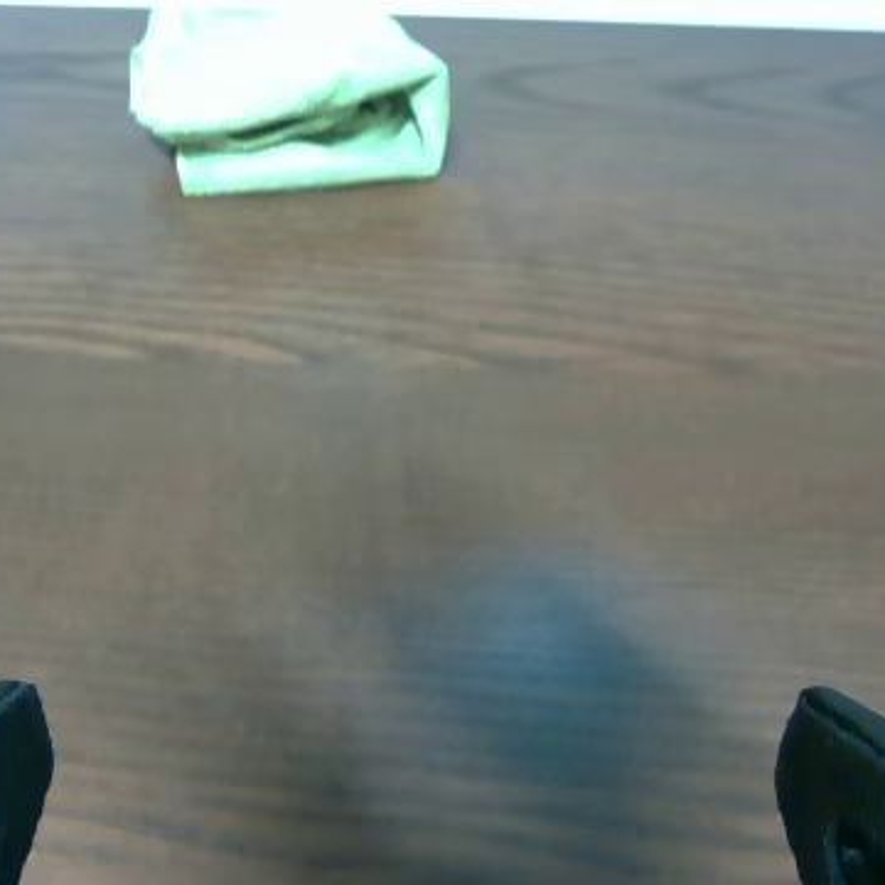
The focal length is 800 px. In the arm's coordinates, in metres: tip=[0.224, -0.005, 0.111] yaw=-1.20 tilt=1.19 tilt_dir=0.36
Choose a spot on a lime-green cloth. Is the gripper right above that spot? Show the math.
Lime-green cloth: at (288, 89)
Spot straight below the gripper: below the picture
Error right in the picture ≈ -0.051 m
Error up in the picture ≈ 0.320 m
Picture right, in the arm's axes = (cos(yaw), sin(yaw)) = (cos(-1.20), sin(-1.20)) = (0.362, -0.932)
Picture up, in the arm's axes = (-sin(yaw), cos(yaw)) = (0.932, 0.362)
Move = error right × picture right + error up × picture up = -0.051 × (0.362, -0.932) + 0.320 × (0.932, 0.362) = (0.280, 0.163) m
Target = tip + move = (0.224, -0.005) + (0.280, 0.163) = (0.504, 0.158) m
Distance to move = √(0.280² + 0.163²) = 0.324 m
Lined up (within 0.02 m)? 0.324 ≥ 0.02, so no
